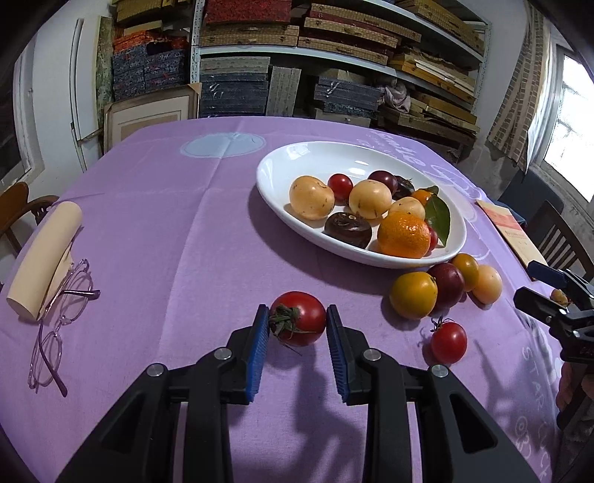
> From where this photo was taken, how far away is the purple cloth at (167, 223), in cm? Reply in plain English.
Somewhere near 21.0 cm.
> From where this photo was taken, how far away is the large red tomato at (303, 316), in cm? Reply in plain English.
Somewhere near 10.6 cm.
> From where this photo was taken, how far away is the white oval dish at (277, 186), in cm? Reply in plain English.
Somewhere near 24.7 cm.
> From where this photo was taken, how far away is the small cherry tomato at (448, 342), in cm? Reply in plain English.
Somewhere near 12.7 cm.
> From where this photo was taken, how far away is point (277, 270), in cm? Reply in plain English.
Somewhere near 18.6 cm.
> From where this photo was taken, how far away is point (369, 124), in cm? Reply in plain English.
Somewhere near 125.8 cm.
